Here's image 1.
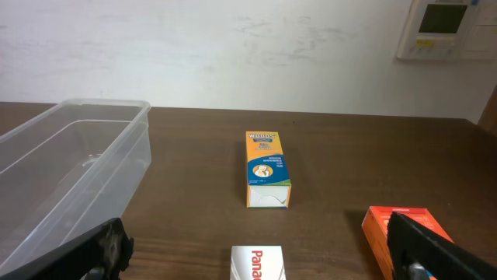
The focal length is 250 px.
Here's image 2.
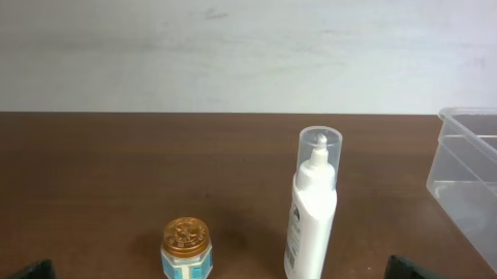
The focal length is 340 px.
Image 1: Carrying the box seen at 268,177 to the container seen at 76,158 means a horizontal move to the left in the frame.
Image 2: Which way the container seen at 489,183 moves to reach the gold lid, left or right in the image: left.
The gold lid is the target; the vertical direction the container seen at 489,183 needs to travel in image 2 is down.
